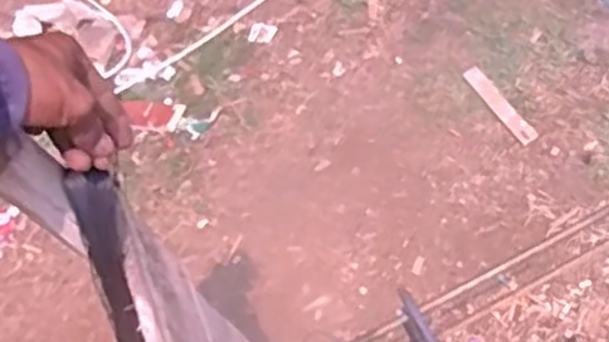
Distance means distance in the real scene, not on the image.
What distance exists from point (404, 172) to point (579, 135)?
1.269ft

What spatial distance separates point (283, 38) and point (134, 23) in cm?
42.2

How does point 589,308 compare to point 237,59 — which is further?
point 237,59

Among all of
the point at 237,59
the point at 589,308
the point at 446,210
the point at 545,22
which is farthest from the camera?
the point at 237,59

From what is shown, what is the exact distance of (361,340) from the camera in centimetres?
147.8

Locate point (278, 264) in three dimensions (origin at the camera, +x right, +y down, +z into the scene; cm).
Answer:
(-4.8, 19.1, 163.0)

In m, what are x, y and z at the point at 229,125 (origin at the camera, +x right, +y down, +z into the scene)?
(-0.166, -0.105, 1.894)

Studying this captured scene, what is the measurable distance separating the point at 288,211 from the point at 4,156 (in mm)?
1150

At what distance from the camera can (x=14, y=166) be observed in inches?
22.60

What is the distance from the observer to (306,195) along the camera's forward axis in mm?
1718

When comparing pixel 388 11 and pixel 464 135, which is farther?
pixel 388 11

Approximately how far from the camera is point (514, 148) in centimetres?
165.6

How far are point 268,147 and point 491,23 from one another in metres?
0.618

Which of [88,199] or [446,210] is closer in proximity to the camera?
[88,199]

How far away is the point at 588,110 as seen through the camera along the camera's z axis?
1666mm

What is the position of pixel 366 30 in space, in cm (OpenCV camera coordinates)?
(15.9, -34.9, 198.3)

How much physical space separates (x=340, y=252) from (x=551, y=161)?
0.485m

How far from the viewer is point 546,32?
1815mm

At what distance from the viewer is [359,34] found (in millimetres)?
1983

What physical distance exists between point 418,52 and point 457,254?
1.884 feet

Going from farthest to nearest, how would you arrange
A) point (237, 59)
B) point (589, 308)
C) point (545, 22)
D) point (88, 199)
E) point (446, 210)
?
point (237, 59)
point (545, 22)
point (446, 210)
point (589, 308)
point (88, 199)

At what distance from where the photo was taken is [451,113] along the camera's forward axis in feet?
5.724

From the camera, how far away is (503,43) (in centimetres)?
183.3
